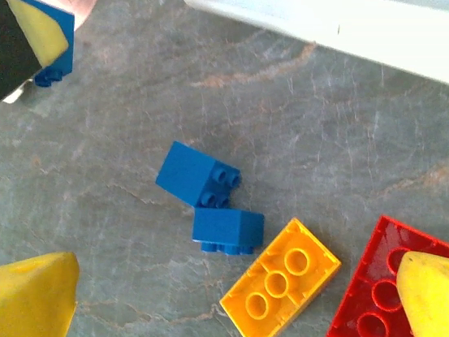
Query: To measure how far the red brick @ <385, 282> is from the gripper, holding the tape's zero end at the gripper, which way would the tape run as seen from the camera, left or right?
Result: right
Query: Which side should I shove the red brick @ <385, 282> from, left or right, so it slides out of the frame across the more distant side edge?
Result: right
